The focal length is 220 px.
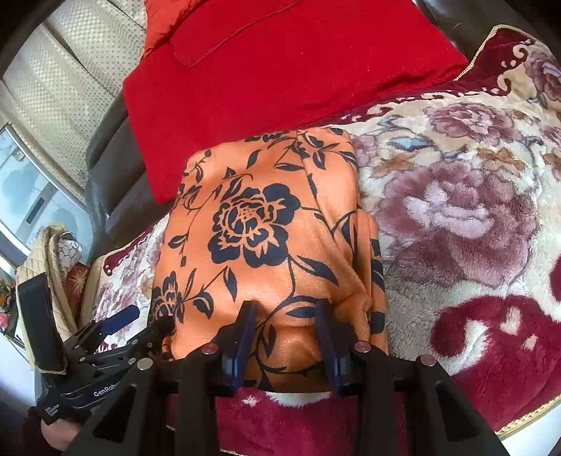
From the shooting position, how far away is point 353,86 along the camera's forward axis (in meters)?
0.345

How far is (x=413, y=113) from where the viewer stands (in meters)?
0.239

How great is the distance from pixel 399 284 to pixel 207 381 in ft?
0.402

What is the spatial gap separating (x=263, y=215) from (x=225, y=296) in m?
0.056

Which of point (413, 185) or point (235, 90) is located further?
point (235, 90)

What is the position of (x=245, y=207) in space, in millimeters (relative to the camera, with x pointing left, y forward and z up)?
(25, 158, 15)

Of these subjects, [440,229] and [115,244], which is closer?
[440,229]

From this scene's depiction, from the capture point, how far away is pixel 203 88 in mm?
459

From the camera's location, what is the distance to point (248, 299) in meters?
0.120

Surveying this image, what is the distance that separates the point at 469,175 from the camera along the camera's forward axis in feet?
0.444

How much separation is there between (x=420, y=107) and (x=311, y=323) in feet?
1.067

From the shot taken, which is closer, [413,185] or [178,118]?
[413,185]

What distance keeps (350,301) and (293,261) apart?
38 mm

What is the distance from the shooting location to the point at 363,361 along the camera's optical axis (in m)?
0.063

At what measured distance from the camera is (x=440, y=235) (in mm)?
127

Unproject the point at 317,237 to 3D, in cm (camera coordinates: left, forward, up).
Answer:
(-2.1, 12.4, -0.5)

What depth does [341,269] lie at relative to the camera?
0.378 ft

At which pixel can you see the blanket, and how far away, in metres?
(459, 228), 0.119 metres
